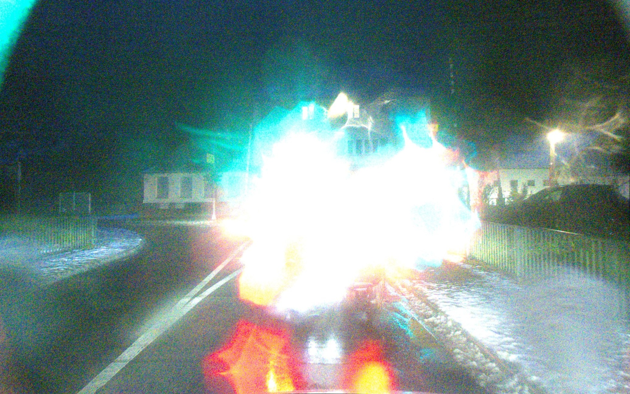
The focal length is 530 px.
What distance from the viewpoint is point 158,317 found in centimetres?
710

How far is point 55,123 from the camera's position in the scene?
61.4 metres

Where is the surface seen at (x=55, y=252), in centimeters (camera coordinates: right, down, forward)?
(-762, 163, 1528)

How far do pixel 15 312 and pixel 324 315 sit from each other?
4.47 m

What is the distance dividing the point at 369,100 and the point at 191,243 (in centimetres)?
2046

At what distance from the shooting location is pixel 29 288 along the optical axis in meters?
9.19

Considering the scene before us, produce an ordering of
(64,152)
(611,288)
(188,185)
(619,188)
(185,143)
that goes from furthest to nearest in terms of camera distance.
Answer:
(185,143)
(64,152)
(188,185)
(619,188)
(611,288)

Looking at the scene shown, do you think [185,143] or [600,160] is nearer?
[600,160]

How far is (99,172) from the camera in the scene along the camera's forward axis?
201ft

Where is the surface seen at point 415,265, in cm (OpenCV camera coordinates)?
(207, 148, 1149)

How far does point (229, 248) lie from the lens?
16.9 meters

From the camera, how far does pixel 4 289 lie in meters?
8.79

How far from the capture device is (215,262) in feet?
43.4

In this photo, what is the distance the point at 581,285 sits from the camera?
703 centimetres

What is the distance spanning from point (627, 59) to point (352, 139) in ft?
118

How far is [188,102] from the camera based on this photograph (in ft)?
221

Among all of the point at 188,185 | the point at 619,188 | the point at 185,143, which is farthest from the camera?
the point at 185,143

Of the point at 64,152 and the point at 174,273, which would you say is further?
the point at 64,152

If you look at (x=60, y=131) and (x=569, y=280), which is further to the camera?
(x=60, y=131)

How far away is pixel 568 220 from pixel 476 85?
4474mm

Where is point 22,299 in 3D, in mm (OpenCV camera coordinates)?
(-4860, 1640, 8649)

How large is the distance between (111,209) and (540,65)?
54490mm

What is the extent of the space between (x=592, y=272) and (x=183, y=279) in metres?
7.24
